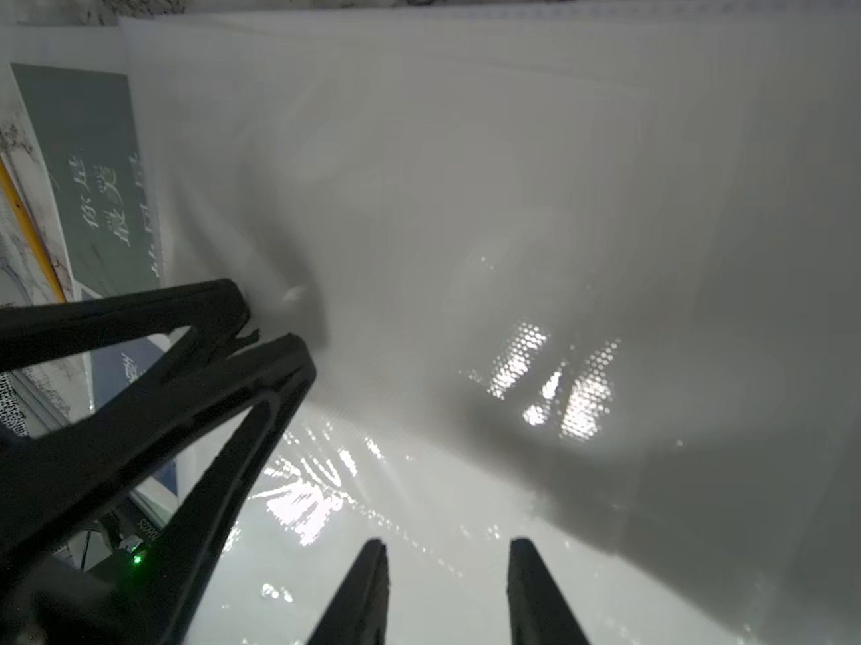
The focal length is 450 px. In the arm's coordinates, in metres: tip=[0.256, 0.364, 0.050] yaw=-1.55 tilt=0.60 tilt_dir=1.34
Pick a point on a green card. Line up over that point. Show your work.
Green card: at (78, 102)
Spot straight below the gripper: (516, 486)
Error right in the picture ≈ -0.197 m
Error up in the picture ≈ 0.098 m
Picture right, in the arm's axes = (cos(yaw), sin(yaw)) = (cos(-1.55), sin(-1.55)) = (0.021, -1.000)
Picture up, in the arm's axes = (-sin(yaw), cos(yaw)) = (1.000, 0.021)
Move = error right × picture right + error up × picture up = -0.197 × (0.021, -1.000) + 0.098 × (1.000, 0.021) = (0.094, 0.199) m
Target = tip + move = (0.256, 0.364) + (0.094, 0.199) = (0.350, 0.563) m
Distance to move = √(0.094² + 0.199²) = 0.220 m
Already lined up (within 0.02 m)? 0.220 ≥ 0.02, so no
